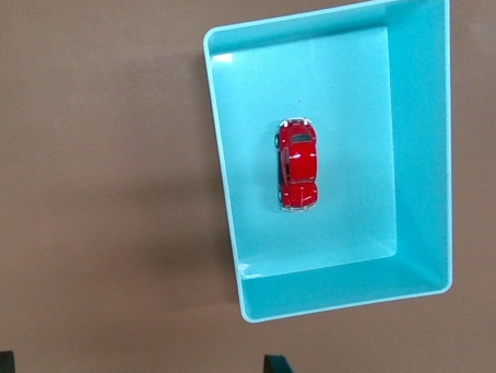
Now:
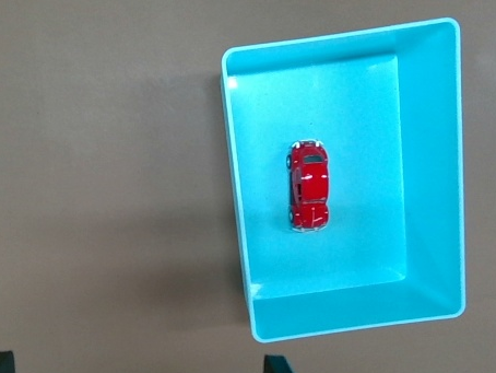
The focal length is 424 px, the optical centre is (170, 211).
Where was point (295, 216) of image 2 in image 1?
[284, 195]
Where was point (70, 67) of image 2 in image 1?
[52, 50]
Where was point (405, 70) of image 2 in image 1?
[395, 43]
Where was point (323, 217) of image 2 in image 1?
[312, 196]
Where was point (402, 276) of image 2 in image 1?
[392, 252]
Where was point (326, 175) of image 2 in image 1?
[314, 154]
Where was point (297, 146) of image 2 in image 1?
[285, 124]
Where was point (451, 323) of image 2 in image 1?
[440, 298]
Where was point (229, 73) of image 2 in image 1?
[212, 53]
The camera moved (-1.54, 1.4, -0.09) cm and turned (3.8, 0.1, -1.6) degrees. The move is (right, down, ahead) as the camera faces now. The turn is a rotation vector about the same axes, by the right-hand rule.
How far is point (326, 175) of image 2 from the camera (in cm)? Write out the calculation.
Same point in image 1: (314, 154)
Lens distortion: small
Without the rotation = (314, 154) rotated by (-3.8, -0.1, 1.6) degrees = (313, 186)
Disparity in x = 313 - 326 = -13 px
Pixels from centre = 313 - 170 = 143 px
Depth = (focal length * move right - pixels from centre * move ahead) / disparity = (424 * (-1.54) - 143 * (-0.09)) / (-13) = (-652.96 - (-12.87)) / (-13) = -640.09 / (-13) = 49.2 cm
